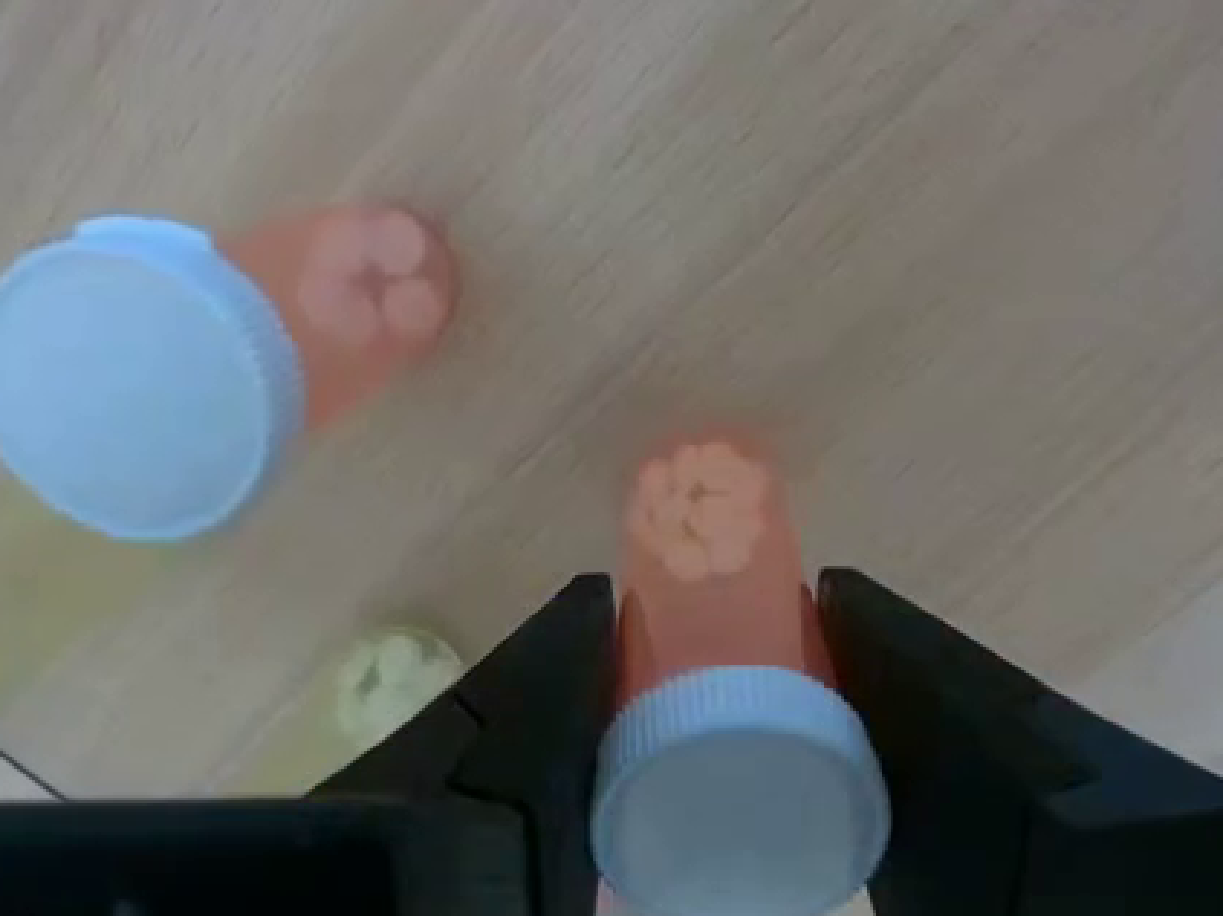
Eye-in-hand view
The z-distance from the camera to the white cap near (131, 348) is 7.0 cm.
The white cap near (131, 348) measures 2.4 cm across.
